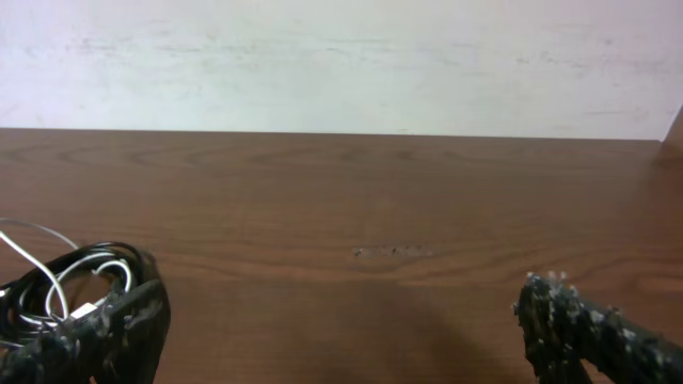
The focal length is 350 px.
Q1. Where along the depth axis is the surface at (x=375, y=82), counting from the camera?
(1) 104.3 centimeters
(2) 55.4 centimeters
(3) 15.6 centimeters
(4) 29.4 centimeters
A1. (2) 55.4 centimeters

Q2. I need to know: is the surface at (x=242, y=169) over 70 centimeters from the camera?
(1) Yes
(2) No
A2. (2) No

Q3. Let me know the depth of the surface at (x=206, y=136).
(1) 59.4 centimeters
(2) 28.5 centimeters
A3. (1) 59.4 centimeters

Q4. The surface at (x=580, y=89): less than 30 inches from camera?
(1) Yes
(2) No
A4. (1) Yes

